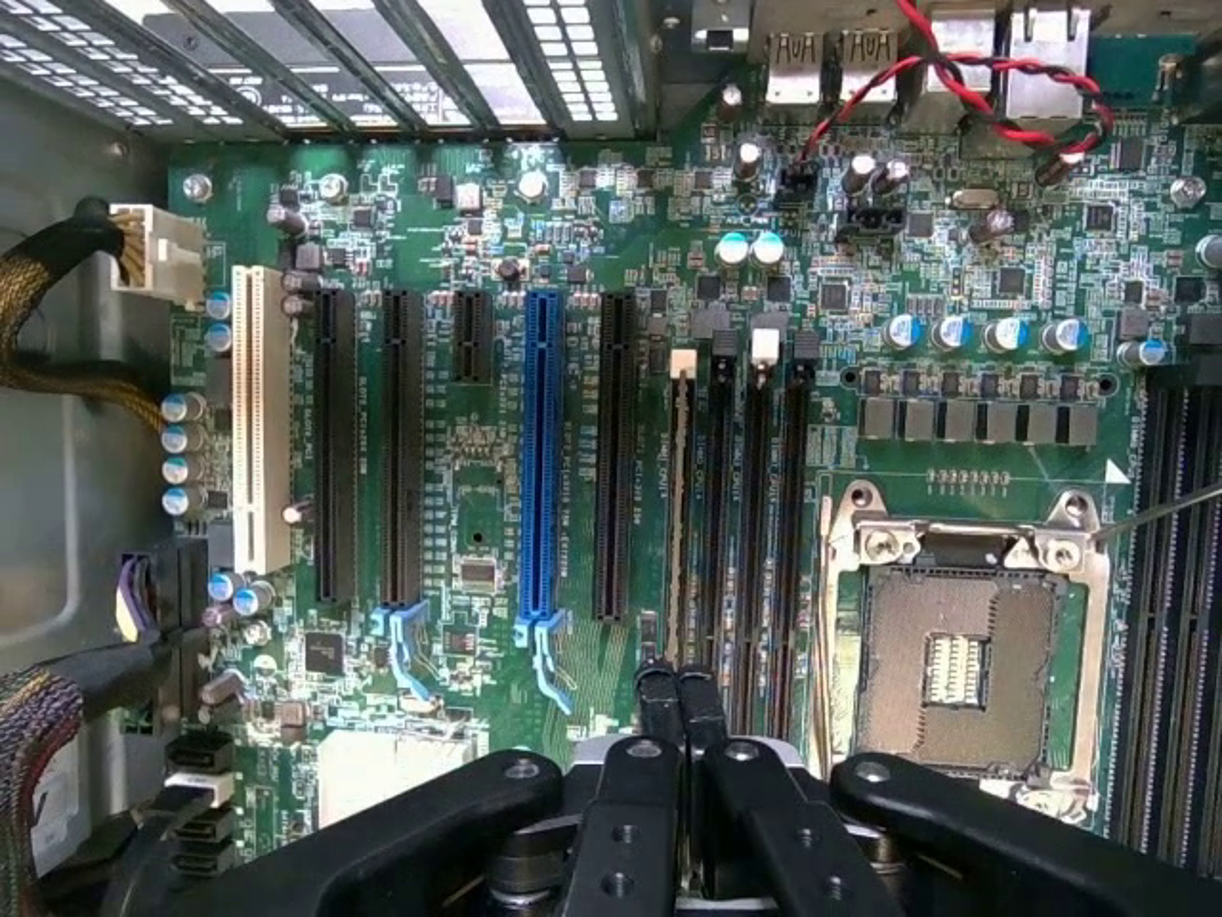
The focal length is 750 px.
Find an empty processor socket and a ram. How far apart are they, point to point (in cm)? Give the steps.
Empty processor socket: at (955, 671), depth ≈ 20.6 cm
Ram: at (676, 516), depth ≈ 20.7 cm
Offset across the image ≈ 8.8 cm
Depth offset = 20.7 - 20.6 = 0.1 cm
Distance = √(offset across the image² + depth offset²) = √(8.8² + 0.1²) = 8.8 cm
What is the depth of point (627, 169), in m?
0.207
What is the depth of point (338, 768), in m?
0.220
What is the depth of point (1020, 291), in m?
0.197
